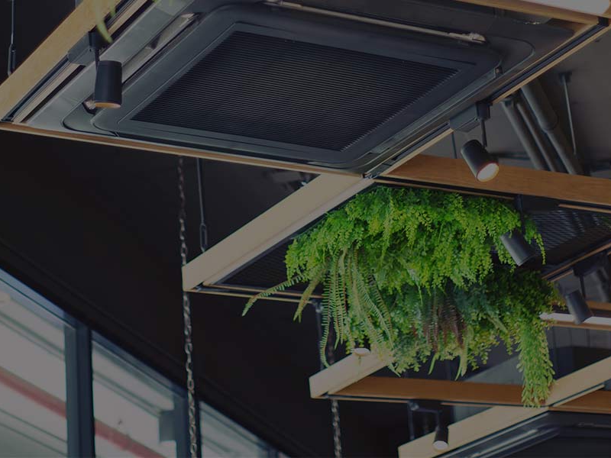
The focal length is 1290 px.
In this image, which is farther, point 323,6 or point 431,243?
point 431,243

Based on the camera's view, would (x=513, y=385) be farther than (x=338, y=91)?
Yes

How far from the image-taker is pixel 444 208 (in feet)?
12.6

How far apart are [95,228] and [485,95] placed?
13.9ft

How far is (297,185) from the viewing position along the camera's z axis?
6.85 metres

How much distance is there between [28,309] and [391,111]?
365cm

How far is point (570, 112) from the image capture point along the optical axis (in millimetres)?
6280

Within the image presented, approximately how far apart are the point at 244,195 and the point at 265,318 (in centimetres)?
193

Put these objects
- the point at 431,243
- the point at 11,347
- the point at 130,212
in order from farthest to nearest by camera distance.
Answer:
1. the point at 130,212
2. the point at 11,347
3. the point at 431,243

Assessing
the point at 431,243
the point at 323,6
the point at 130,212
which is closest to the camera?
the point at 323,6

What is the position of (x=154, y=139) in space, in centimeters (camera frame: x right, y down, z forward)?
(-33, -20, 283)

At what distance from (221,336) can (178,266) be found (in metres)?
0.76

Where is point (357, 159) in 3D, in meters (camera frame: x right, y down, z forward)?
(0.12, -0.17, 3.08)

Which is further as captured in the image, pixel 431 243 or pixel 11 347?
pixel 11 347

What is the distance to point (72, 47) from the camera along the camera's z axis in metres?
2.55

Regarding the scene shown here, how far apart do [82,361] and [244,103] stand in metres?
3.96

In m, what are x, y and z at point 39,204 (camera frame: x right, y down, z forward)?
(-1.27, -0.12, 6.15)

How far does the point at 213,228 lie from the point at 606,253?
3500mm

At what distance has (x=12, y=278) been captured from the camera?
579cm

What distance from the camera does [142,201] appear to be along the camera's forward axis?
6.96m

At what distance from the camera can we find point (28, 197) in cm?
605

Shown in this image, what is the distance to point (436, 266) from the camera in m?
4.08

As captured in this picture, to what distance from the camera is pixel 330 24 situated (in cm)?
247
